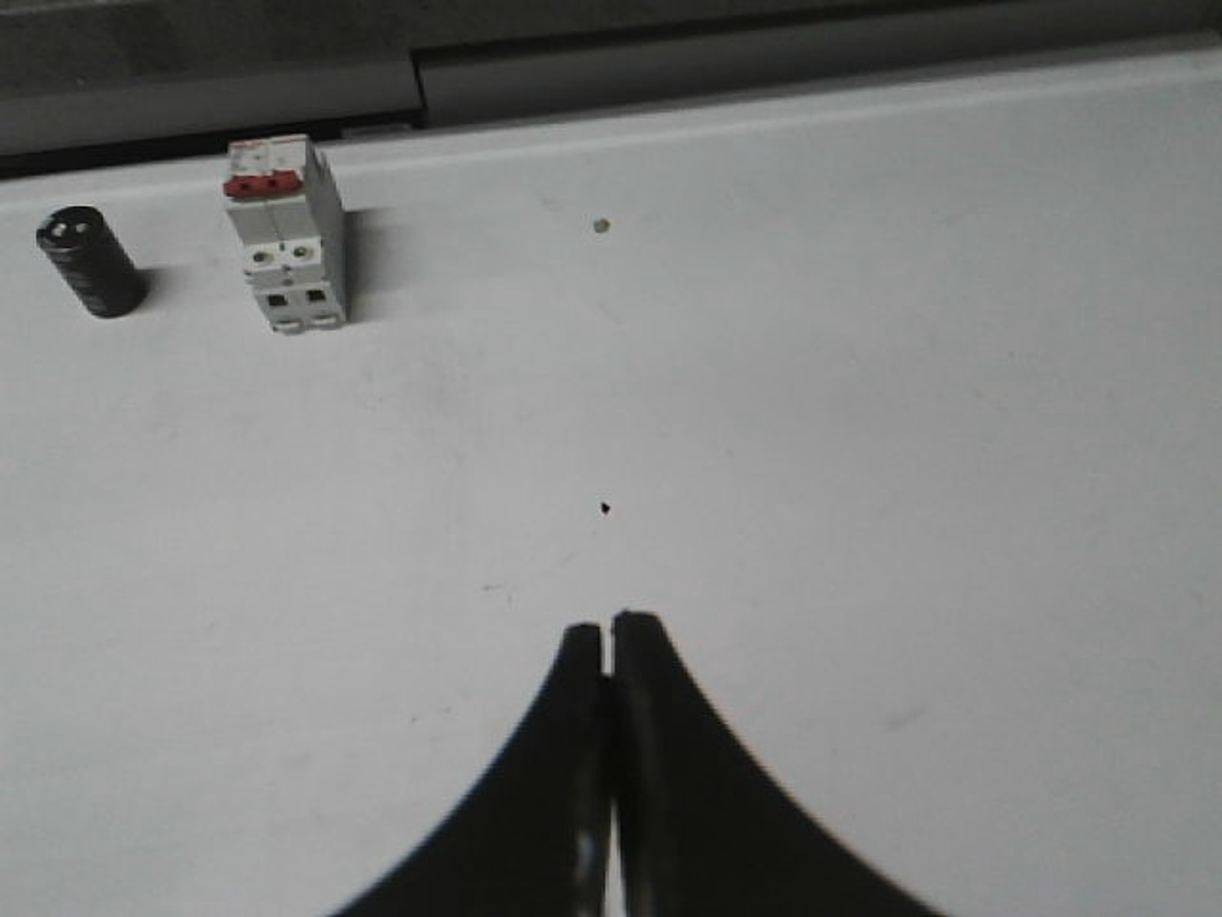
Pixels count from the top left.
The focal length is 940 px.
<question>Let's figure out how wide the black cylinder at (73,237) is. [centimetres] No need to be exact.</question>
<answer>3 cm</answer>
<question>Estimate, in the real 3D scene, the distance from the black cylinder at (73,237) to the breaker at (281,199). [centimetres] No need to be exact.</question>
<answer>10 cm</answer>
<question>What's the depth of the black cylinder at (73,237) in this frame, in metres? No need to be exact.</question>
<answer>0.43 m</answer>
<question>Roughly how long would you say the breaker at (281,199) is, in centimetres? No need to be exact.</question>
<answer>9 cm</answer>
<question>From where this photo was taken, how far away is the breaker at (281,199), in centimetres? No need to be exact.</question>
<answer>41 cm</answer>
